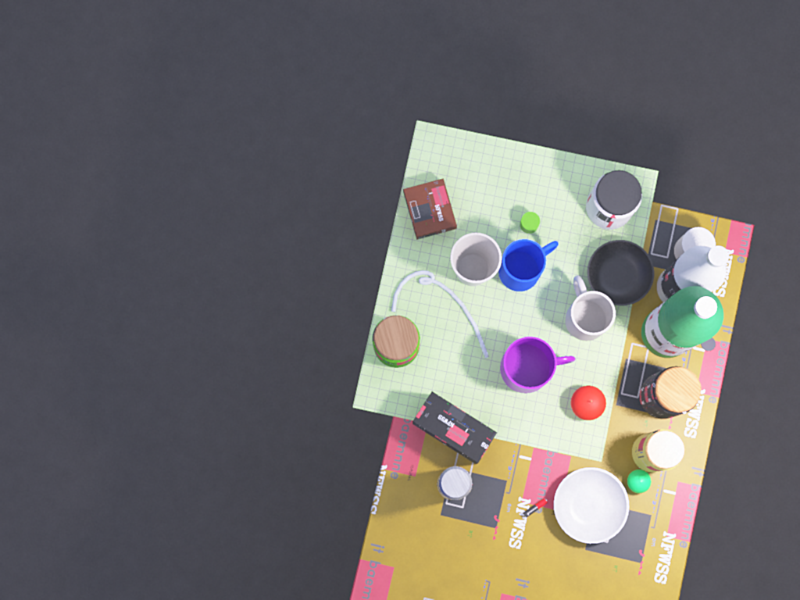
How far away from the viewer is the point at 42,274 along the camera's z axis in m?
3.011

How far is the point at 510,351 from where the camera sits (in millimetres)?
2305

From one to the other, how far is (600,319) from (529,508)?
34.5 centimetres

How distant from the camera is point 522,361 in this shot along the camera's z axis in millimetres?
2302

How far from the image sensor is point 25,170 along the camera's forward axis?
304.7 cm

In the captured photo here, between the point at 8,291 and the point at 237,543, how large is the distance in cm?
76.2

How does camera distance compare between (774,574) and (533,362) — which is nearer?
(533,362)

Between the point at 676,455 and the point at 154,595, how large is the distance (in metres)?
1.291

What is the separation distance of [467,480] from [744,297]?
3.654 ft

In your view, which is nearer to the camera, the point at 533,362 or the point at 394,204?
the point at 533,362

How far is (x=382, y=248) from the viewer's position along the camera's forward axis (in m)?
3.015

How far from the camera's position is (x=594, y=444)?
2285 mm

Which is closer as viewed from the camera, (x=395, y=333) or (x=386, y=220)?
(x=395, y=333)

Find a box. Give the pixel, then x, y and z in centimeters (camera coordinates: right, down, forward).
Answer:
(454,427), at (8.9, 21.0, 221.5)

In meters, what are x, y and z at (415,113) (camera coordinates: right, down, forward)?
(0.035, -0.424, 3.061)

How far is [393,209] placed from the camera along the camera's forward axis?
302.8 centimetres

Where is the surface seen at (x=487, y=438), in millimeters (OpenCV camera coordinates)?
(144, 228, 2212)

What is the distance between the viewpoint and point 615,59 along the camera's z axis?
121.16 inches
